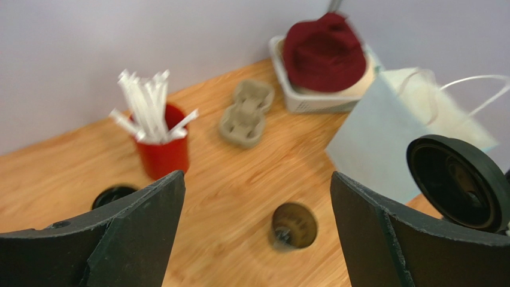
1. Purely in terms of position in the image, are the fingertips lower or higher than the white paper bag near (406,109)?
Lower
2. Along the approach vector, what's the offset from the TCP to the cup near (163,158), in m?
~0.214 meters
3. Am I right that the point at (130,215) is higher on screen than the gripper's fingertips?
No
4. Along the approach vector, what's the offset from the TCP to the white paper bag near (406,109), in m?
~0.263 meters
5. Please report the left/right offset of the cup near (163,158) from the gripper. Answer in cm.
Left 18.3 centimeters
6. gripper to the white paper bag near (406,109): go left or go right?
Right
